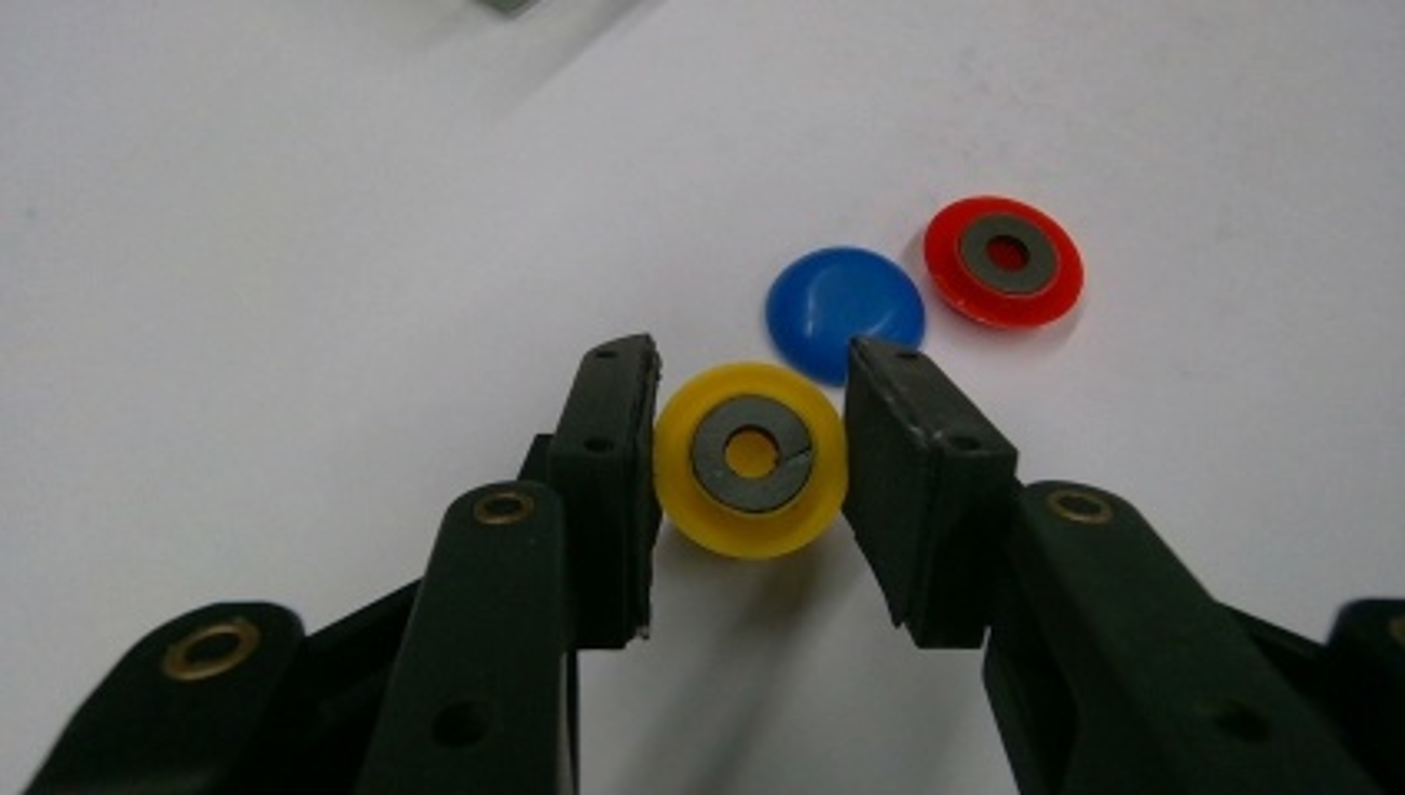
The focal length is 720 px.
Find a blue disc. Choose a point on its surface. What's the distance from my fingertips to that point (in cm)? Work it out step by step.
Where the fingertips would meet: pixel (763, 445), depth: about 11.4 cm
Blue disc: pixel (846, 316), depth: about 13.0 cm
Ahead = object depth - fingertip depth = 13.0 - 11.4 = 1.6 cm
Right of the fingertips: about 1.6 cm
Down from the fingertips: about -2.2 cm
Straight-line distance = sqrt(ahead^2 + right^2 + down^2) = sqrt(1.6^2 + 1.6^2 + (-2.2)^2) = 3.2 cm
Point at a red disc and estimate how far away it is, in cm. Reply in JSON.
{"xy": [1002, 263], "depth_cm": 13.2}
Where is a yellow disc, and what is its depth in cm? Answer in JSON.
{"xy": [753, 458], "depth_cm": 9.5}
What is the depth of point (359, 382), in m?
0.133
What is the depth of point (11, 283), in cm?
14.5
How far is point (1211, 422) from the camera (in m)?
0.125
